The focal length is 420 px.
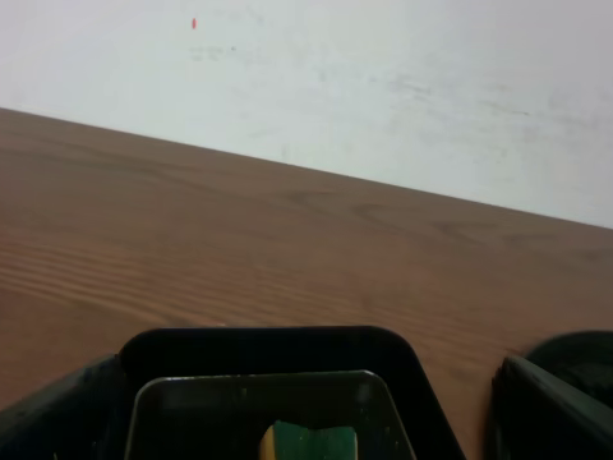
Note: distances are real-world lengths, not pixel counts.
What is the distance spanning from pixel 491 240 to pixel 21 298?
49.6cm

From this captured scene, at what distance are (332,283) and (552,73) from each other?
0.40m

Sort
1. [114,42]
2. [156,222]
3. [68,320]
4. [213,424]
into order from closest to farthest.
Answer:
[213,424], [68,320], [156,222], [114,42]

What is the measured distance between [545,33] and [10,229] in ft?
2.05

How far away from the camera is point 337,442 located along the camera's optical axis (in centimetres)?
22.5

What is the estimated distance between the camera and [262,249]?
42.2cm

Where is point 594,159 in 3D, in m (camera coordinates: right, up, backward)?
(0.400, 0.098, -0.567)

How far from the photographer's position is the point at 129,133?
2.014 ft

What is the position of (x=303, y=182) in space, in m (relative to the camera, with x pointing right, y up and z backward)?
(-0.004, 0.066, -0.572)

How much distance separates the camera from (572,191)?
59.1 cm

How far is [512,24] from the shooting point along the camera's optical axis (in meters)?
0.50

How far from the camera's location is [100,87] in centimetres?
59.1

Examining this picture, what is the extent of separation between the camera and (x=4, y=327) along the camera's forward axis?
291 mm

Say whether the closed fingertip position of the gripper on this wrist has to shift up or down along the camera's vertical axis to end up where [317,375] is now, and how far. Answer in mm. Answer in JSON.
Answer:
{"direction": "down", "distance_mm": 71}

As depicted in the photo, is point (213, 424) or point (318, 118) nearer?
point (213, 424)

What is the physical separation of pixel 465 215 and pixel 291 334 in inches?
15.00

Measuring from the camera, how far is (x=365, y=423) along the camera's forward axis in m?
0.27

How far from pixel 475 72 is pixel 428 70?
60mm

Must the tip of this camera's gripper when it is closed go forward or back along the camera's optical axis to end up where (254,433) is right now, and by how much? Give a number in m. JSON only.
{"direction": "forward", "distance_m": 0.161}

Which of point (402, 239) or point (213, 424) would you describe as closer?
point (213, 424)

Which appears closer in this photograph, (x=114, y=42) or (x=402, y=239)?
(x=402, y=239)

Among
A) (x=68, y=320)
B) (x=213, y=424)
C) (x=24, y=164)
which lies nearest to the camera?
(x=213, y=424)

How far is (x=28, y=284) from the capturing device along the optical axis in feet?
1.08

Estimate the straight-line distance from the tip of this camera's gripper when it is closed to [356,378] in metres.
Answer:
0.22

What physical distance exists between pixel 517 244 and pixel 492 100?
0.19m

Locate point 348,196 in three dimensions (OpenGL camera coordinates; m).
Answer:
(0.056, 0.046, -0.560)

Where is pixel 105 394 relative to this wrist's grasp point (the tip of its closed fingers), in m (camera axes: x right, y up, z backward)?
(-0.044, -0.002, 0.005)
